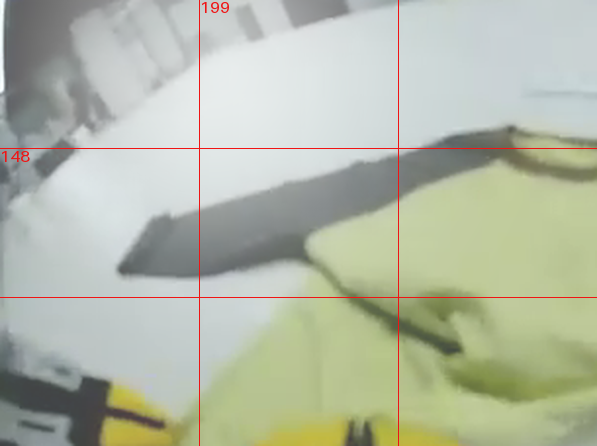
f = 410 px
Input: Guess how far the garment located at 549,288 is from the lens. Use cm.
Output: 16.6
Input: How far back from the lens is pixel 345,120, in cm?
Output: 47.6
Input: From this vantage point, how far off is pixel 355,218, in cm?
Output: 30.9
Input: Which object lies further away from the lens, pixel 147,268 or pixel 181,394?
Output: pixel 147,268
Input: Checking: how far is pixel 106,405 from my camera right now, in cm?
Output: 21.5
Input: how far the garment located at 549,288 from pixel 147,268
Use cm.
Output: 37.4
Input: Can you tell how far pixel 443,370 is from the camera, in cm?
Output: 17.8
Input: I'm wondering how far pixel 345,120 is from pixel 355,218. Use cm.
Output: 20.6
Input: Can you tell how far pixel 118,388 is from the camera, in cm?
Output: 22.9
